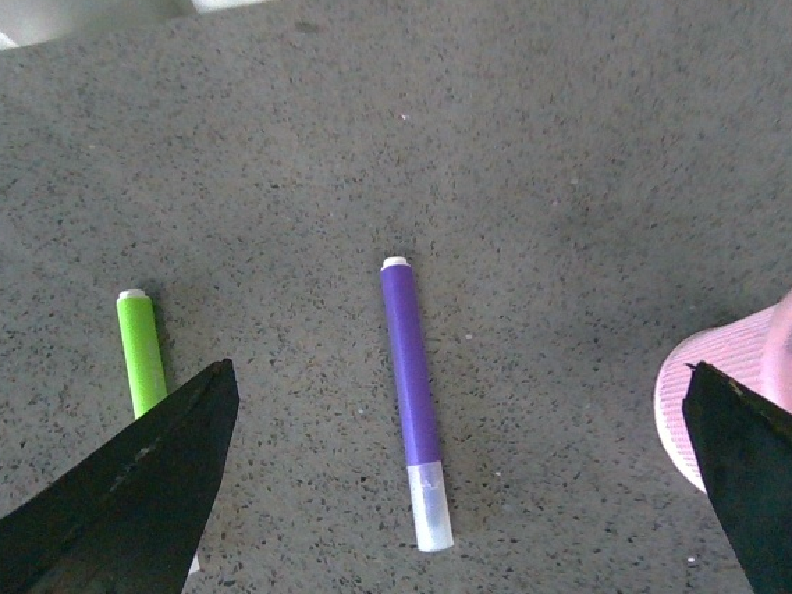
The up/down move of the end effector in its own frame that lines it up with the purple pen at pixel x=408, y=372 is 4 in down.
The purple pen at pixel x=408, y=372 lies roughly 6 in from the fingertips.
